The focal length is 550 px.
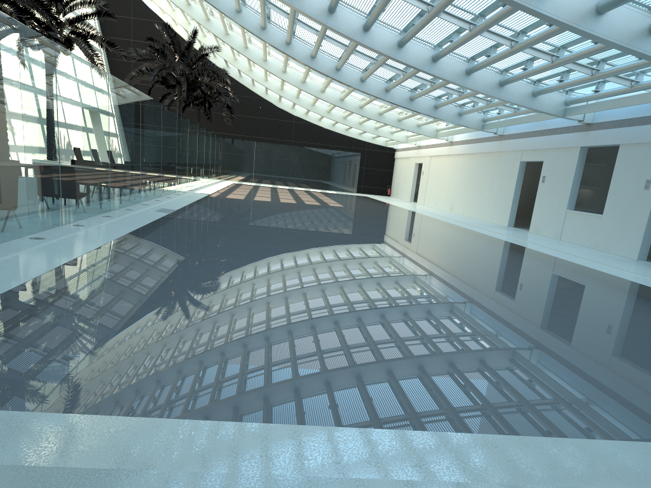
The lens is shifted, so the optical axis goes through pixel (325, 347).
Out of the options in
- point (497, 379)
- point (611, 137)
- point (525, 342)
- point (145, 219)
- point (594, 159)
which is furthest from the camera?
point (594, 159)

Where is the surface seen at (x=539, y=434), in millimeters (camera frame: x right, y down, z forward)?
(1210, 493, 3135)

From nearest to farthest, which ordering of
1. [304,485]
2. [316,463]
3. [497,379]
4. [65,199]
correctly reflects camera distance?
[304,485]
[316,463]
[497,379]
[65,199]

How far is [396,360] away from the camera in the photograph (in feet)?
13.6

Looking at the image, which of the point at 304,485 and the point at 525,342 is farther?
the point at 525,342

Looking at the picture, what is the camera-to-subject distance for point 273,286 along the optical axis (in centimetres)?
626

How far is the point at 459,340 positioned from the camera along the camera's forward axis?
4.87 meters

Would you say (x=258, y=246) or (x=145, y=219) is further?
(x=145, y=219)

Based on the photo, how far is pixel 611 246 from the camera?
13888 mm

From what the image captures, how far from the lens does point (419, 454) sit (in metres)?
2.73

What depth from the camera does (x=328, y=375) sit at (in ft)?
12.2

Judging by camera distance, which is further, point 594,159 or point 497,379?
point 594,159

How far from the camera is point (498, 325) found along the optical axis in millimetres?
5566

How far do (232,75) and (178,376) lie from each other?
37199mm

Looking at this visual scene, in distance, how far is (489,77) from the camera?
1449cm

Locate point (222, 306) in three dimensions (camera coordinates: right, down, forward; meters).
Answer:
(-0.96, -0.38, 5.16)

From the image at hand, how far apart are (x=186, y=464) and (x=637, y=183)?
14016 mm

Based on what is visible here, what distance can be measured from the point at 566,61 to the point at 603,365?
936cm

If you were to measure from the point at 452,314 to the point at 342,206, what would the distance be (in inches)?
704

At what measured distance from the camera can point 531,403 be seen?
3588 millimetres

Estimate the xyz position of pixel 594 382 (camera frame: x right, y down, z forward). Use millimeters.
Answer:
(1993, 265, 4113)

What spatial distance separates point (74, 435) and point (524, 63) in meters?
14.5

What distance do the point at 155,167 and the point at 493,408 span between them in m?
14.8
